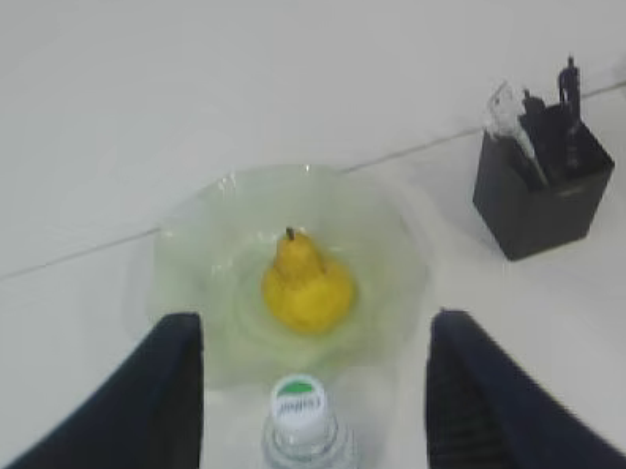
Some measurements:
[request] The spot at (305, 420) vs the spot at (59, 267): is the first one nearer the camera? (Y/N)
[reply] Y
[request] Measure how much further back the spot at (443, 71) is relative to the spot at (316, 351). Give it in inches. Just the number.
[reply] 7
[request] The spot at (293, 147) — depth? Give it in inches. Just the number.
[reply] 30
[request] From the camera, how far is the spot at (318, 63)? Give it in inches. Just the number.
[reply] 32
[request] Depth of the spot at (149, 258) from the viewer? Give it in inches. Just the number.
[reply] 28
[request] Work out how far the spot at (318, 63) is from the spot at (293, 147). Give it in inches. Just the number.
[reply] 5
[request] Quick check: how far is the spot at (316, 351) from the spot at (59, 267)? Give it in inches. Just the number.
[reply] 10
